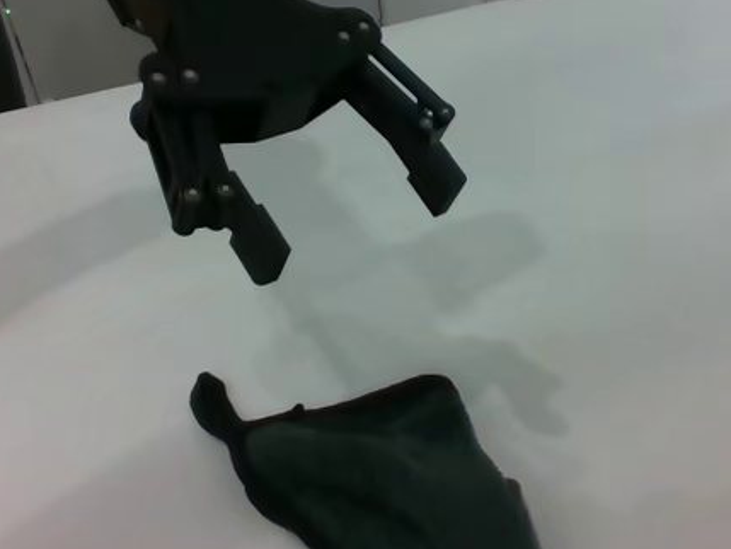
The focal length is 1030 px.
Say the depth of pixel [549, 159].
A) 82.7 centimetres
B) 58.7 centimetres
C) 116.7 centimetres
B
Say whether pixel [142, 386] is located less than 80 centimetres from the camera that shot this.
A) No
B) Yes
B
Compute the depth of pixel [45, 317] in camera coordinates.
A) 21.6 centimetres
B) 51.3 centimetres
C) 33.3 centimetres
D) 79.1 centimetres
B
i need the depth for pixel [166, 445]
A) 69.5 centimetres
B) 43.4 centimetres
B
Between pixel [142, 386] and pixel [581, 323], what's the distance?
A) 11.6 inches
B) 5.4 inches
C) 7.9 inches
C
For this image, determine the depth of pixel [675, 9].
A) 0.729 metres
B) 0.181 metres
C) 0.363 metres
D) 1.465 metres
A
